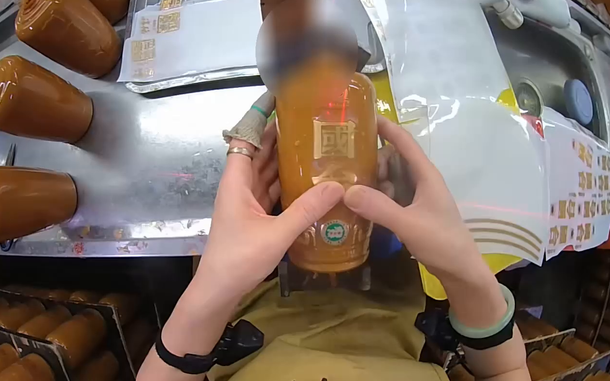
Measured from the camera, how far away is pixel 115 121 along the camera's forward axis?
0.333 meters

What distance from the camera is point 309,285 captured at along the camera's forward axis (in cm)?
33.4

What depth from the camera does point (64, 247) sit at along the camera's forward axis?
12.52 inches

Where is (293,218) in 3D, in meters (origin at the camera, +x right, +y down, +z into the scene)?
(-0.008, 0.019, 0.206)

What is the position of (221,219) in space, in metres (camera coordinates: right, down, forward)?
(-0.060, 0.021, 0.208)

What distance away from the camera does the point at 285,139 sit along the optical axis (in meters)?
0.233

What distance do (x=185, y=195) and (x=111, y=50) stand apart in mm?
232

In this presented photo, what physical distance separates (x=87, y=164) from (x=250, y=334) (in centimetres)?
31.4

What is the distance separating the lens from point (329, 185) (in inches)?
8.38

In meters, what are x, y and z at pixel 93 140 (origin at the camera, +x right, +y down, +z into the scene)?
(-0.289, -0.075, 0.330)

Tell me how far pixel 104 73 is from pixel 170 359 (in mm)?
373

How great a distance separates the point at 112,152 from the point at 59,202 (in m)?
0.108

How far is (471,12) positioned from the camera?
34.4 centimetres

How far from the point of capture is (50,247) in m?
0.315

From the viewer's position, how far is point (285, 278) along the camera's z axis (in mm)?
308

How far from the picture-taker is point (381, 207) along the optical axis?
0.214 metres

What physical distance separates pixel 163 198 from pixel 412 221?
0.922 feet
